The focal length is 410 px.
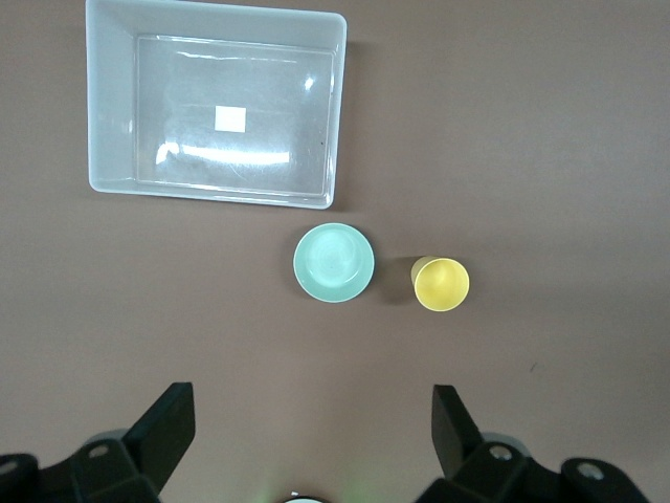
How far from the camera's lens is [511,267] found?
0.650m

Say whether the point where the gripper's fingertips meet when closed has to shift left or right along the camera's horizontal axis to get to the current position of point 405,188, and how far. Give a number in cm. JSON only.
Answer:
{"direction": "right", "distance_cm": 11.4}

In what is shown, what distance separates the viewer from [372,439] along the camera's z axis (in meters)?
0.697

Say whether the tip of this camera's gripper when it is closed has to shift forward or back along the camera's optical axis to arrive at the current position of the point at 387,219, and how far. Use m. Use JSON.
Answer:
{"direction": "forward", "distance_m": 0.471}

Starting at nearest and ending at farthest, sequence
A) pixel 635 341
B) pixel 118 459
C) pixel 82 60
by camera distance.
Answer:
1. pixel 118 459
2. pixel 82 60
3. pixel 635 341

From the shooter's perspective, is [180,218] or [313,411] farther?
[313,411]

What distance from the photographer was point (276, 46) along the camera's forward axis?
0.591 metres

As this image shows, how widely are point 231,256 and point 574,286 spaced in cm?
55.4

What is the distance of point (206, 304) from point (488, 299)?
17.95 inches

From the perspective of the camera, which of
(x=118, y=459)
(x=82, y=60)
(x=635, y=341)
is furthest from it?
(x=635, y=341)

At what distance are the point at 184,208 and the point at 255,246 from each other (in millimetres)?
124

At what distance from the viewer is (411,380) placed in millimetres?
680

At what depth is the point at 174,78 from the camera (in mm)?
596

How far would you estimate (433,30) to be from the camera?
589 millimetres

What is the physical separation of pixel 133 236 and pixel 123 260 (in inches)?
1.70

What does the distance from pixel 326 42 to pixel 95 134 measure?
1.097ft

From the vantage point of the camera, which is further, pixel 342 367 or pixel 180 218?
pixel 342 367

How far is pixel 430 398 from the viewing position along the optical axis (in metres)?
0.685

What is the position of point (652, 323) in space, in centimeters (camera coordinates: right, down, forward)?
(52.2, 11.2, 66.8)

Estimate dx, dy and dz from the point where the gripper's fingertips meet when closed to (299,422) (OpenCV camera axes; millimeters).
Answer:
(-55, 222, 525)

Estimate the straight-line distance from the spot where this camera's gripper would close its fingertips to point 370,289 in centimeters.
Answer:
49.3

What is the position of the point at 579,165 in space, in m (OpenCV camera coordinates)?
(0.374, -0.141, 0.624)

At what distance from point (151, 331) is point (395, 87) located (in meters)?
0.543

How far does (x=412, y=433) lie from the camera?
0.696 metres

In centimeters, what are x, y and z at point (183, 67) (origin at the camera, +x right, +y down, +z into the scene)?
(-22.8, -27.8, 59.4)

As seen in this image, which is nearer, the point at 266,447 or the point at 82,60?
the point at 82,60

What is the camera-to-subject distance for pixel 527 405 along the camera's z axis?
0.690 meters
